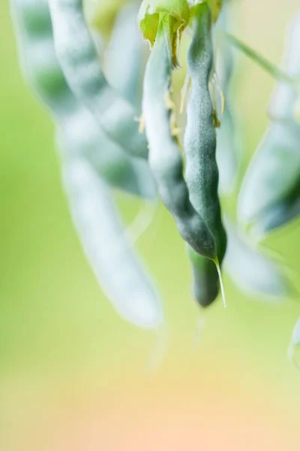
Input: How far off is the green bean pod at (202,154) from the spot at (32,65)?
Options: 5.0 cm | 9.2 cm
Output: 5.0 cm
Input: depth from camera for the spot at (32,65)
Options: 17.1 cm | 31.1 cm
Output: 17.1 cm
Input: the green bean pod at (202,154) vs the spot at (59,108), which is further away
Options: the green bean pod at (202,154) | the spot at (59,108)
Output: the spot at (59,108)
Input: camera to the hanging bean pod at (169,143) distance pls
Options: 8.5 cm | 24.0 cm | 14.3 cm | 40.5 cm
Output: 14.3 cm
